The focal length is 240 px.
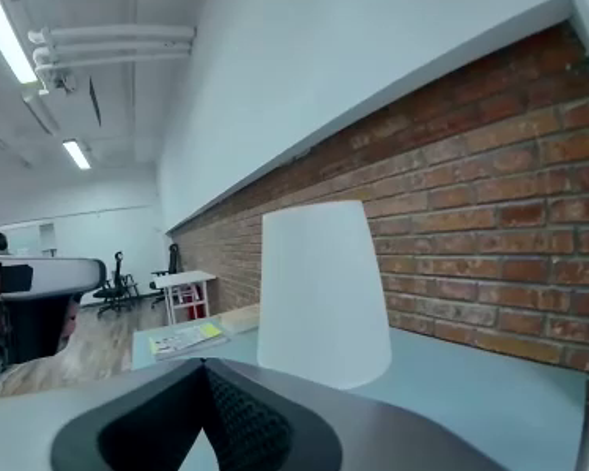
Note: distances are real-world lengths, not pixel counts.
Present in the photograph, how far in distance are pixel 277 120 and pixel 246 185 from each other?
569 millimetres

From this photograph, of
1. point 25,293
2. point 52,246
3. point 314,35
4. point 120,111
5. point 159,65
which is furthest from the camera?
point 52,246

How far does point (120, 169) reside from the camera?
13.456ft

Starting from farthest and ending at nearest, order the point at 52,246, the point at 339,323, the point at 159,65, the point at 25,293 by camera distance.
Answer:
the point at 52,246
the point at 159,65
the point at 339,323
the point at 25,293

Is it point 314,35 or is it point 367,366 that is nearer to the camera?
point 367,366

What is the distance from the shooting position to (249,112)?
1107mm

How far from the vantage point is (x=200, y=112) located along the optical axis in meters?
1.685

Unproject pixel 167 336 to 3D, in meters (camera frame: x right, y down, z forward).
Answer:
(-0.464, 0.395, 0.770)

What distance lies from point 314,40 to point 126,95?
117.81 inches

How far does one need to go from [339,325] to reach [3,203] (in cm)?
637.7

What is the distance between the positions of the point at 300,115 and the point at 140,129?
3646mm

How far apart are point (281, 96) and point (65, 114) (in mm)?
2877

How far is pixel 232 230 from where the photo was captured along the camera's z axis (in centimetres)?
185.1

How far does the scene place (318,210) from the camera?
0.768ft

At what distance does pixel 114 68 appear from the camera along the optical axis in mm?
1807

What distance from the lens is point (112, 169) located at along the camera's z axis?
4.003 metres

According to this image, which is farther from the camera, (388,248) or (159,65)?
(159,65)

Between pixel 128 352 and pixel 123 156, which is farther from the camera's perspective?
pixel 123 156

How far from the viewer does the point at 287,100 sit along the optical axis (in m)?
0.875

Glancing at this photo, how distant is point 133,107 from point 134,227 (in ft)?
8.679

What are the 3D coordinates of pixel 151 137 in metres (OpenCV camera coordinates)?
(-2.423, -1.827, 3.556)

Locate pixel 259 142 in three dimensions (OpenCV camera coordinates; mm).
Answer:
(-150, -441, 1091)

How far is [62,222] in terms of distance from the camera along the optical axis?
3.336 meters
